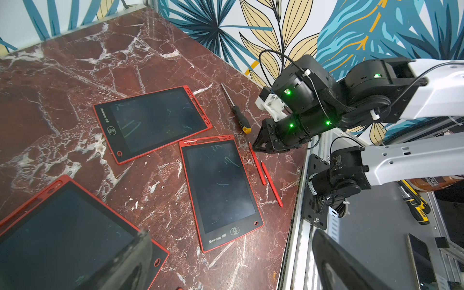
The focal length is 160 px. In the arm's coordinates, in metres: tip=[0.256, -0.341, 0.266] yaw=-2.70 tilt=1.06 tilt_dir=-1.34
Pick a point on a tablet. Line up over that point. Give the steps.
Tablet: pixel (226, 210)
Where the gripper would land: (183, 247)
Gap right in the picture ≈ 0.081 m
Gap up in the picture ≈ 0.064 m
Picture right, in the arm's axes = (cos(yaw), sin(yaw)) = (cos(-2.70), sin(-2.70)) = (-0.904, -0.427)
Picture up, in the arm's axes = (-sin(yaw), cos(yaw)) = (0.427, -0.904)
Move = gap right × picture right + gap up × picture up = 0.081 × (-0.904, -0.427) + 0.064 × (0.427, -0.904) = (-0.046, -0.092) m
New position = tip + move = (0.256, -0.341) + (-0.046, -0.092) = (0.210, -0.433) m
Length of the move = √((-0.046)² + (-0.092)²) = 0.103 m
Lined up to begin with (within 0.02 m)? 0.103 ≥ 0.02, so no
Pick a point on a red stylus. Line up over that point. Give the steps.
Red stylus: pixel (278, 197)
Where the gripper would land: (183, 247)
Gap right in the picture ≈ 0.216 m
Gap up in the picture ≈ 0.100 m
Picture right, in the arm's axes = (cos(yaw), sin(yaw)) = (cos(-2.70), sin(-2.70)) = (-0.904, -0.427)
Picture up, in the arm's axes = (-sin(yaw), cos(yaw)) = (0.427, -0.904)
Move = gap right × picture right + gap up × picture up = 0.216 × (-0.904, -0.427) + 0.100 × (0.427, -0.904) = (-0.153, -0.183) m
New position = tip + move = (0.256, -0.341) + (-0.153, -0.183) = (0.103, -0.524) m
Length of the move = √((-0.153)² + (-0.183)²) = 0.239 m
Lined up to begin with (within 0.02 m)? 0.239 ≥ 0.02, so no
